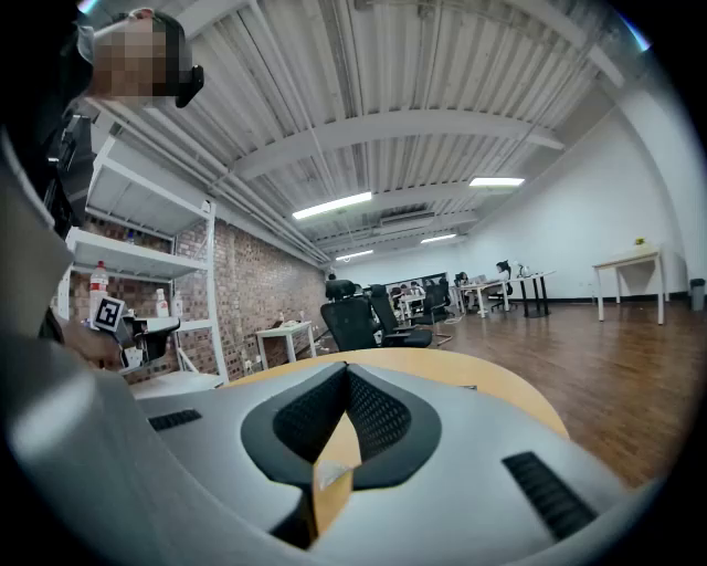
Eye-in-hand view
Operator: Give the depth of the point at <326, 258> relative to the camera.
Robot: 16 feet
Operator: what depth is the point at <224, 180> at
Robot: 5 feet
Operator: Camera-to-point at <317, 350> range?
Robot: 11 feet
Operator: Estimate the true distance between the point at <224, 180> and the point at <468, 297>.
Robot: 17 feet
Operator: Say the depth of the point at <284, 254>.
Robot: 11 feet
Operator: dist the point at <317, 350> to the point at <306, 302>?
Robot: 4 feet
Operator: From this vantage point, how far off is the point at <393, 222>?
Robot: 12 feet
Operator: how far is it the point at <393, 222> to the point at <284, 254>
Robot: 8 feet
